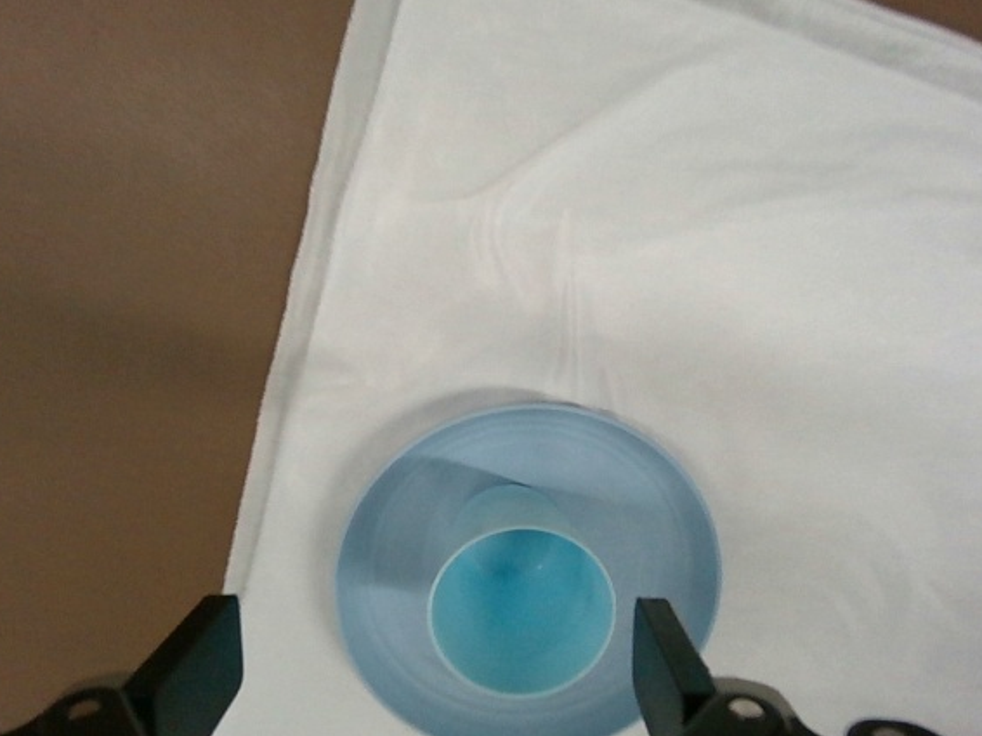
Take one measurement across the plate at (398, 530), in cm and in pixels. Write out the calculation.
Actual span ≈ 19.7 cm
Edges: (403, 717), (647, 440)
Apparent span = sqrt((647 - 403)^2 + (717 - 440)^2) = 369 px
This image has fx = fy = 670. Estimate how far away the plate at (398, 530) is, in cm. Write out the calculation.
Depth = focal length * actual span / apparent span = 670 * 19.7 / 369 = 35.8 cm
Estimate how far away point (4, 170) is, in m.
0.309
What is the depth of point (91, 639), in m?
0.357
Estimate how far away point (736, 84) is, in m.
0.315
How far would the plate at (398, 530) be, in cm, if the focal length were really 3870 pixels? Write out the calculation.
Depth = focal length * actual span / apparent span = 3870 * 19.7 / 369 = 206.6 cm
